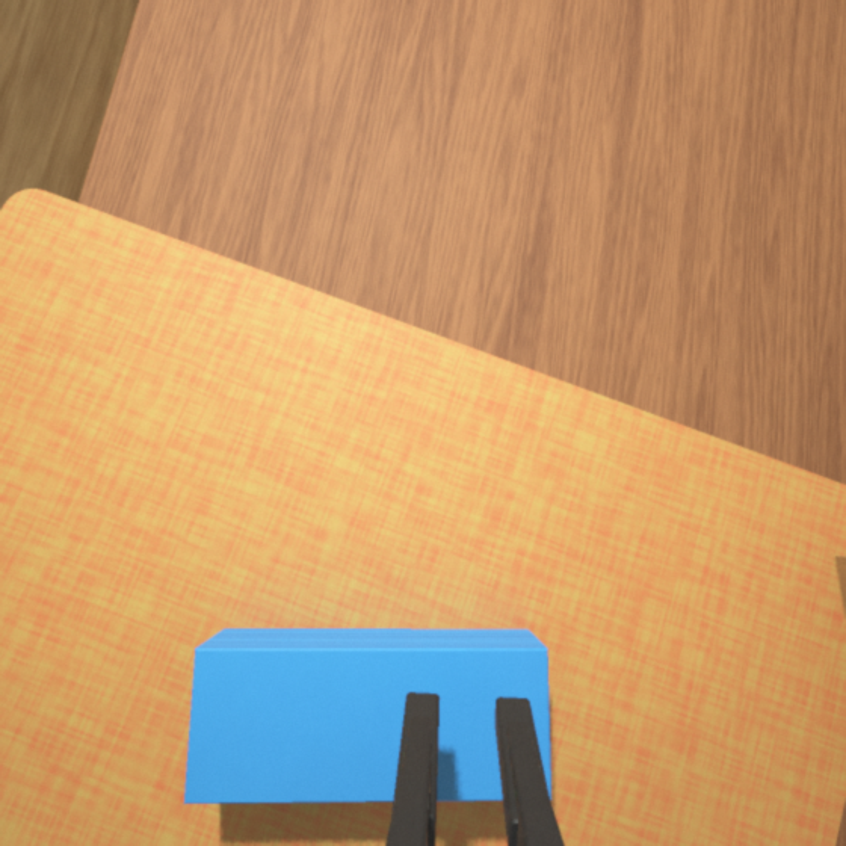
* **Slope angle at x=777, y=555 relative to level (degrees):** 0°
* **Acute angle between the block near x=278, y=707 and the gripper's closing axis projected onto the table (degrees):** 1°
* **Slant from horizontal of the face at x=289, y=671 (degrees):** 0°
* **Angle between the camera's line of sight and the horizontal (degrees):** 81°
